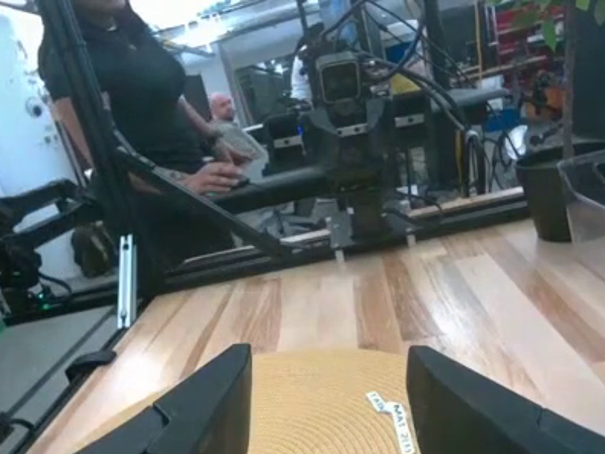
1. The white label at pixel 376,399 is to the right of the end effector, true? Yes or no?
Yes
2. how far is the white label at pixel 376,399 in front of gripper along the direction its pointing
0.249m
